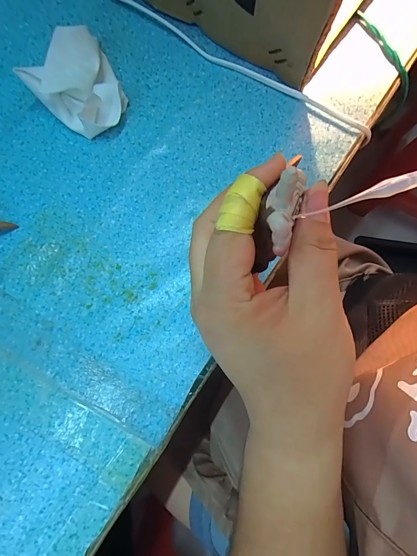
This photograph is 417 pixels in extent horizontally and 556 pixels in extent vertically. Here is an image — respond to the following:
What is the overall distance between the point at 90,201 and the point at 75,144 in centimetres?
5.3

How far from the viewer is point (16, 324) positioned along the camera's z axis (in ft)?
0.72

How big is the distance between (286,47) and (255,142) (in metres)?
0.07

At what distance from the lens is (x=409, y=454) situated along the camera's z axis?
0.486ft

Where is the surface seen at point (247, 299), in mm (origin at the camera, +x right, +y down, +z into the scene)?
(16, 9, 123)

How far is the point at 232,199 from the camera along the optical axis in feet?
0.41

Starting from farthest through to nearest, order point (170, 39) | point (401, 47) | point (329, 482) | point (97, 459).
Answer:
1. point (401, 47)
2. point (170, 39)
3. point (97, 459)
4. point (329, 482)

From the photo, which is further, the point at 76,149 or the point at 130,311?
the point at 76,149

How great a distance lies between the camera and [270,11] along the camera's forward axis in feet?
0.70

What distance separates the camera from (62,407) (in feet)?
0.69

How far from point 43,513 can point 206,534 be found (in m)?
0.28

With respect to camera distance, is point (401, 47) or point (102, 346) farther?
point (401, 47)

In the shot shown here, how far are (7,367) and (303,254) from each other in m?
0.22

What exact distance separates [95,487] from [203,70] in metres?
0.33

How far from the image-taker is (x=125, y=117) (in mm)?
253

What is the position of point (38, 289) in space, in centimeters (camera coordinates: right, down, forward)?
(-12.8, 0.8, 22.6)

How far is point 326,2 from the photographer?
0.618ft

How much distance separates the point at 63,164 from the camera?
9.65 inches

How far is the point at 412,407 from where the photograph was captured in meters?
0.15

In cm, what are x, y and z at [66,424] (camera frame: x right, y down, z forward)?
(-9.8, 10.1, 20.8)

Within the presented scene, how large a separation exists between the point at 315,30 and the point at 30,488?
36.6 cm

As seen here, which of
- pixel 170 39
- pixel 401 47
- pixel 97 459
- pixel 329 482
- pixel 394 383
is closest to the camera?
pixel 329 482

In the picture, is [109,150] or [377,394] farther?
[109,150]
